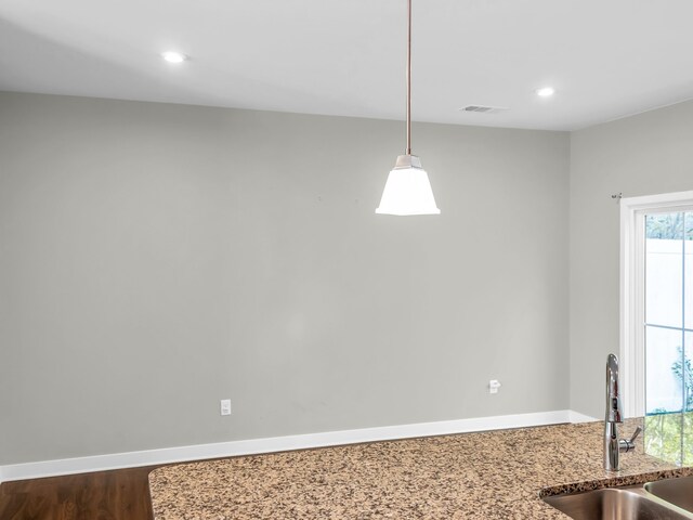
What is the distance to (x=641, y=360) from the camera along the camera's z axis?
186 inches

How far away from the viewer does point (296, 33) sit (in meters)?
2.90

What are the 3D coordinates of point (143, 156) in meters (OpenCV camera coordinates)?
(-1.45, -0.74, 4.26)

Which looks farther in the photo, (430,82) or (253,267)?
(253,267)

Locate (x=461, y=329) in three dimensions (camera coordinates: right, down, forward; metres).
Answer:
(0.98, 0.60, 5.09)

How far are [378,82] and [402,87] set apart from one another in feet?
0.59

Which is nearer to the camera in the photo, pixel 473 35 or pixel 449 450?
pixel 449 450

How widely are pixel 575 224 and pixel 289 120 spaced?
2701 millimetres

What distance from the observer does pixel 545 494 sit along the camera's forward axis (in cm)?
162

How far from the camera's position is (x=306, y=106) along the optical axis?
4414 millimetres

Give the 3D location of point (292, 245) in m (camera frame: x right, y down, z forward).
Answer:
(-0.42, -0.11, 4.62)

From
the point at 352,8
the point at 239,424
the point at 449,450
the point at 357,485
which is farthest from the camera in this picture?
the point at 239,424

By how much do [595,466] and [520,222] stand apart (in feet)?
12.1

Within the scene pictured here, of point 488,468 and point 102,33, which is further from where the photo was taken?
point 102,33

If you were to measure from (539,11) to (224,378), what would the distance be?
3217mm

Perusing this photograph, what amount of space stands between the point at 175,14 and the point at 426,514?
2327mm

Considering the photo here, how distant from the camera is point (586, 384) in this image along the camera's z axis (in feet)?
17.2

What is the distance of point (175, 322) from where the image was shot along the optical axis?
4340mm

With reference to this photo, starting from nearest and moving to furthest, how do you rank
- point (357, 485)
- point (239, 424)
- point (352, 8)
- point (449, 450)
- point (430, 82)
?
point (357, 485), point (449, 450), point (352, 8), point (430, 82), point (239, 424)

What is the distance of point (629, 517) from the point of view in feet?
5.43

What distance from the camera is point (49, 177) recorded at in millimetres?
4062

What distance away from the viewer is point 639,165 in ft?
15.0

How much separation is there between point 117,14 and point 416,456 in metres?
2.27
